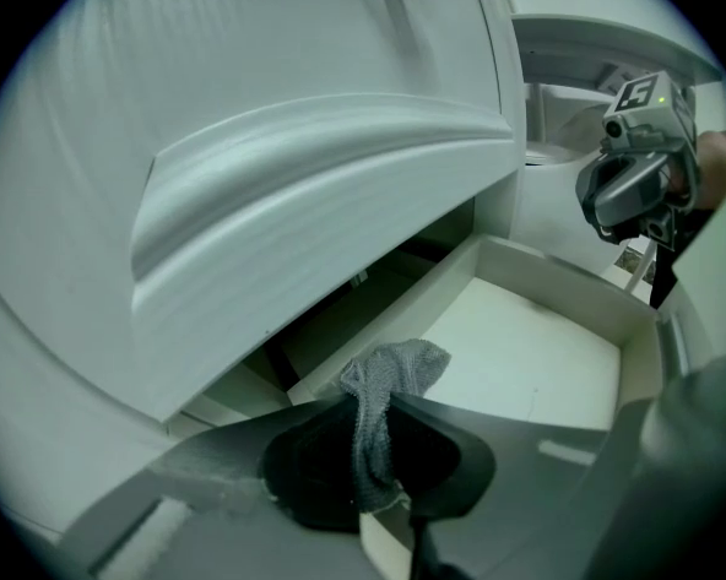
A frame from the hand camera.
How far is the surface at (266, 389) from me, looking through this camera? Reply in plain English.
The camera is 9.4 cm from the surface at (266, 389).
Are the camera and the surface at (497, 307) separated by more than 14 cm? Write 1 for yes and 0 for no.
1
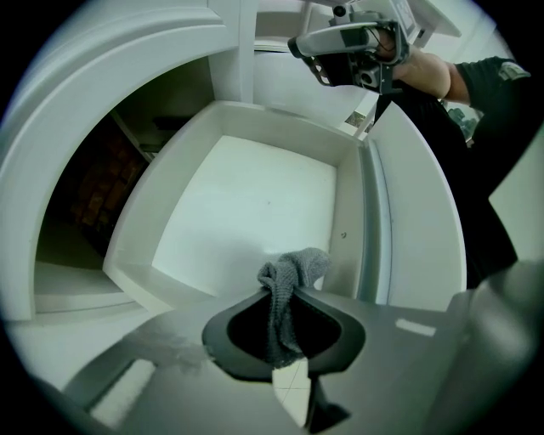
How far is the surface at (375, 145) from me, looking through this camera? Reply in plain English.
The camera is 12.8 cm from the surface at (375, 145).
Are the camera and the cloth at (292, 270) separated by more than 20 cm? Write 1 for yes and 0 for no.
0
